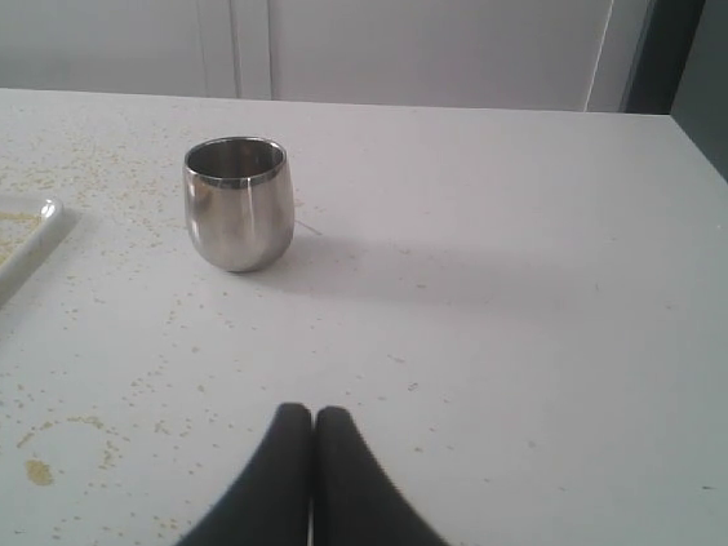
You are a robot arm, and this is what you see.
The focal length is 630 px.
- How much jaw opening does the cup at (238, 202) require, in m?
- 0.077 metres
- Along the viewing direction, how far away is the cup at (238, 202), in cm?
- 41.6 centimetres
